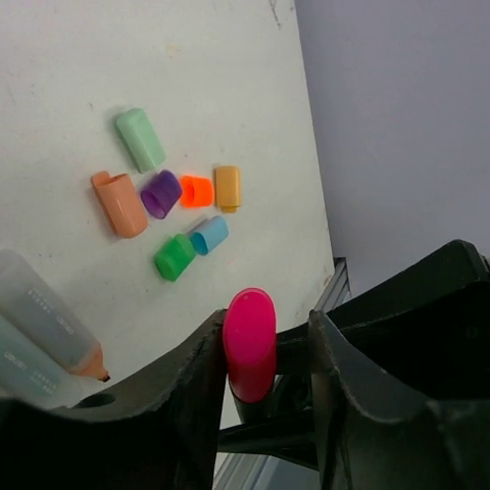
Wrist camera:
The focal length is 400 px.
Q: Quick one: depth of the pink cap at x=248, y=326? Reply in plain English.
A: In camera coordinates, the pink cap at x=248, y=326 has a depth of 4.8 inches.
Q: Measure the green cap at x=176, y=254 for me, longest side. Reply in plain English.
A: The actual length of the green cap at x=176, y=254 is close to 1.4 inches.
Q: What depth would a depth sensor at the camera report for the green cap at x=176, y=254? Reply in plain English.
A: In this image, the depth of the green cap at x=176, y=254 is roughly 12.2 inches.
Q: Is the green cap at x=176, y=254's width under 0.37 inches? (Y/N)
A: N
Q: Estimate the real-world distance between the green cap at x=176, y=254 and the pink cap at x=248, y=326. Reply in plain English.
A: The straight-line distance between the green cap at x=176, y=254 and the pink cap at x=248, y=326 is 8.1 inches.
